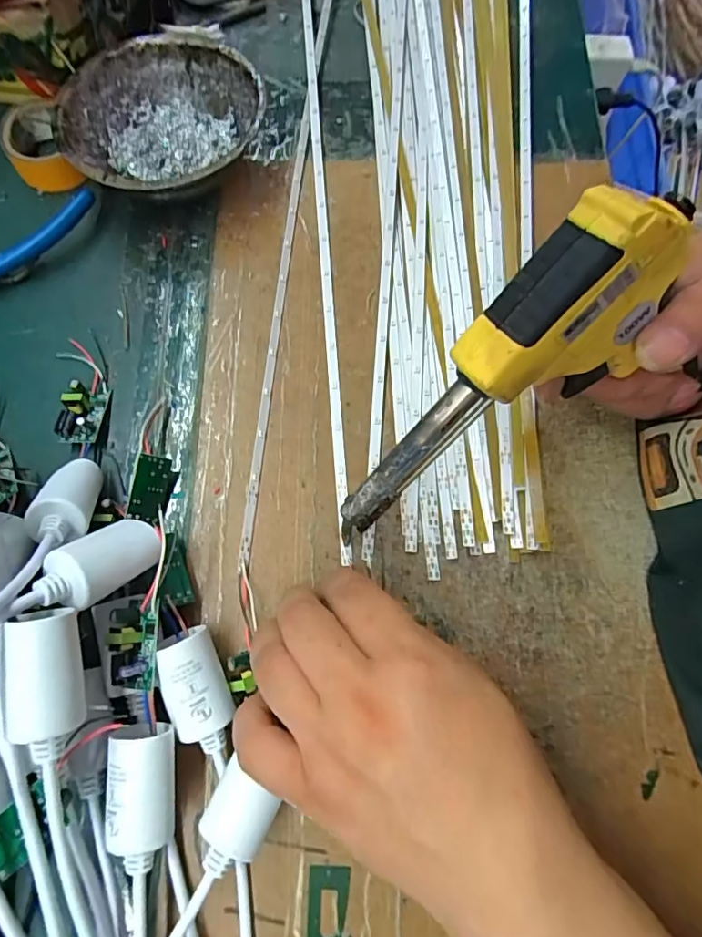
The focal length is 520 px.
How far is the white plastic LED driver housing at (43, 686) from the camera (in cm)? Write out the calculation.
Opposite edges: (27, 613), (39, 765)
Physical size ≈ 5.6 cm
Apparent size = √((39 − 27)² + (765 − 613)²) = 152 px
Depth = focal length × physical size / apparent size = 520 × 5.6 / 152 = 19.2 cm
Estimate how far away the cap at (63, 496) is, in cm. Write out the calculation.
Opposite edges: (67, 462), (66, 543)
Physical size ≈ 3.9 cm
Apparent size = √((67 − 66)² + (543 − 462)²) = 81 px
Depth = focal length × physical size / apparent size = 520 × 3.9 / 81 = 25.0 cm
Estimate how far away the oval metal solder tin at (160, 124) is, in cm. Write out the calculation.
Opposite edges: (55, 115), (264, 115)
Physical size ≈ 13.2 cm
Apparent size = 264 − 55 = 209 px
Depth = focal length × physical size / apparent size = 520 × 13.2 / 209 = 32.8 cm
